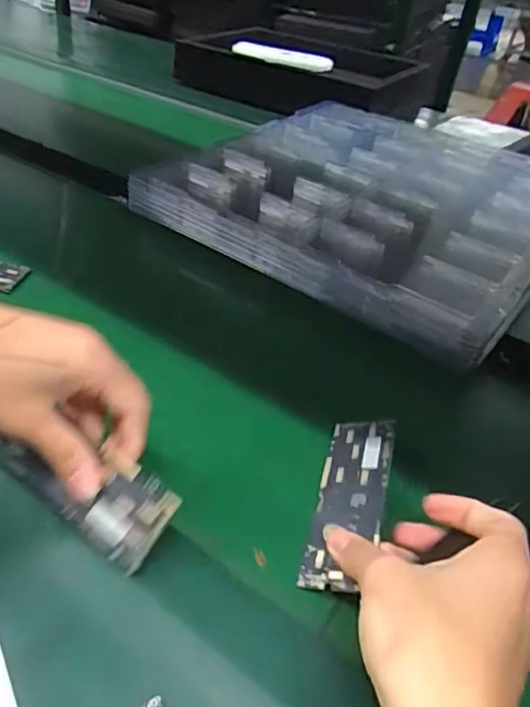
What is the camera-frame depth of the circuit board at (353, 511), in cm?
34.4
